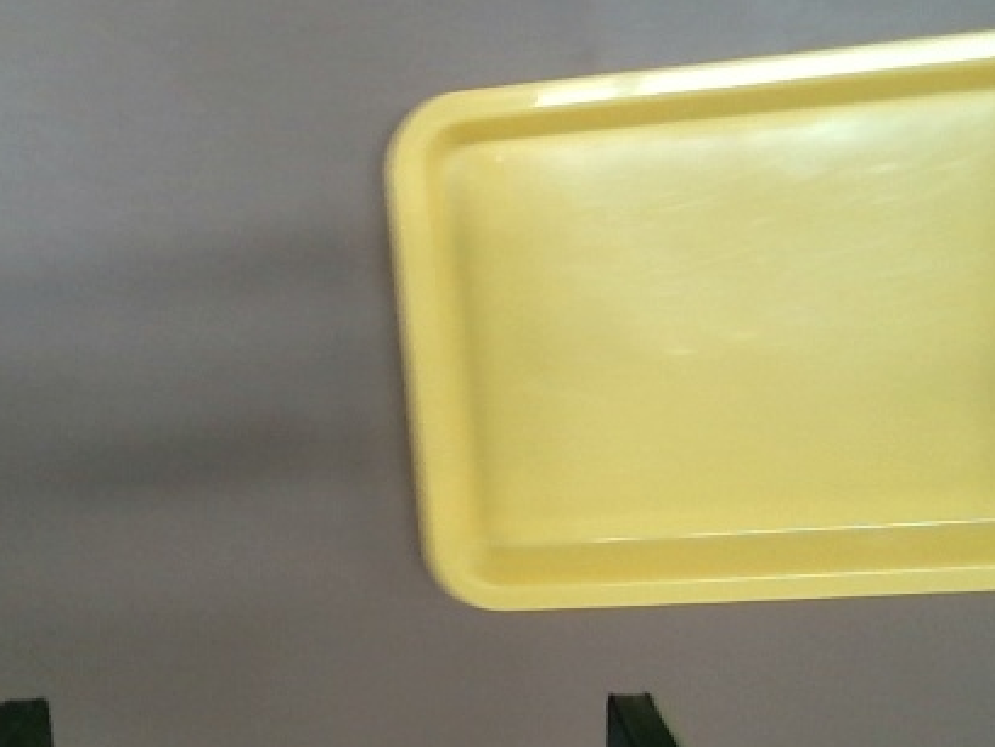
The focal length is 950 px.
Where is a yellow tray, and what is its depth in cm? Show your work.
Pixel: (772, 327)
Edge pixels: (763, 59), (815, 594)
Size in pixels = √((815 − 763)² + (594 − 59)²) = 538 px
True size ≈ 26.1 cm
Distance = focal length × true size ÷ size in pixels = 950 × 26.1 ÷ 538 = 46.1 cm
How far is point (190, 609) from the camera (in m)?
0.550
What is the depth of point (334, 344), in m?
0.502
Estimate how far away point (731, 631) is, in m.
0.508
